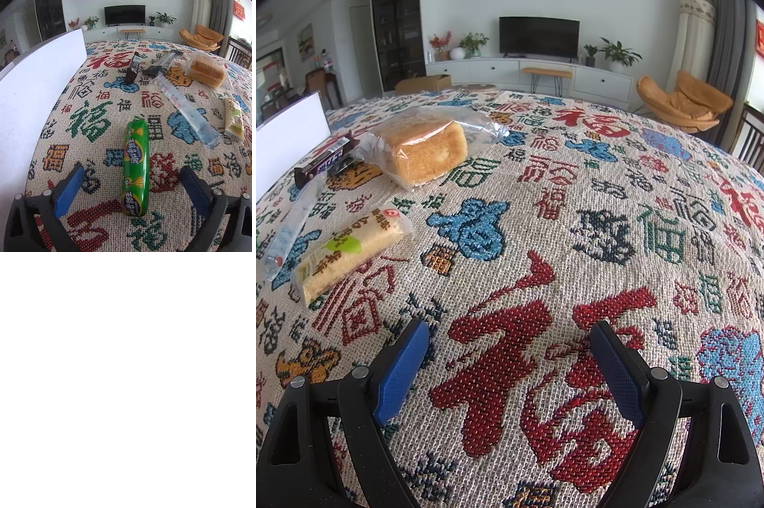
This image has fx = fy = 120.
Could you estimate how far the dark chocolate bar at (133, 67) is from the camera?
roughly 7.6 inches
i need the depth for the black packet at (161, 63)
roughly 8.8 inches
whats closer to the camera pixel (209, 171) or the bagged bread loaf at (205, 70)
pixel (209, 171)
The patterned tablecloth at (90, 120) — depth?
roughly 6.0 inches
How do pixel (168, 201) and the pale yellow wrapped cake at (233, 118) compare, which is closer to the camera?
pixel (168, 201)
Quick one: depth of pixel (84, 157)?
roughly 4.8 inches
distance camera the green sausage-shaped snack at (135, 167)
roughly 3.6 inches
